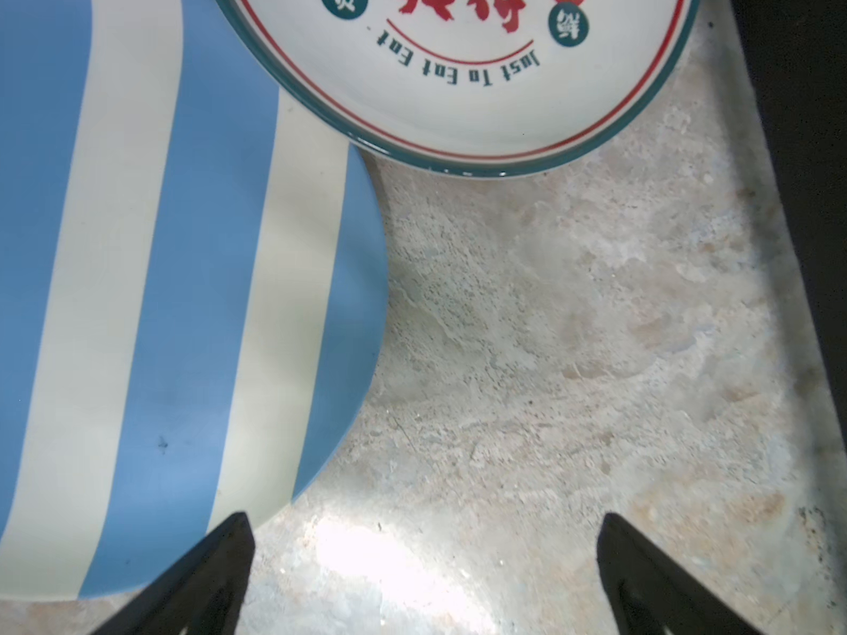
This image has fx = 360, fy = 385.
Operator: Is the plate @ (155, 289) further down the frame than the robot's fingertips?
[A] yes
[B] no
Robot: B
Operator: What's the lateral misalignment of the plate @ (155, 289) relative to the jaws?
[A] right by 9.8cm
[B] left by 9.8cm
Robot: B
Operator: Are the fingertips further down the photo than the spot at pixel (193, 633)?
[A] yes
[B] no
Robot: B
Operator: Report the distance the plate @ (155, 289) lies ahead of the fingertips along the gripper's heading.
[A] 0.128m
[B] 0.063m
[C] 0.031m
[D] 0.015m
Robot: B
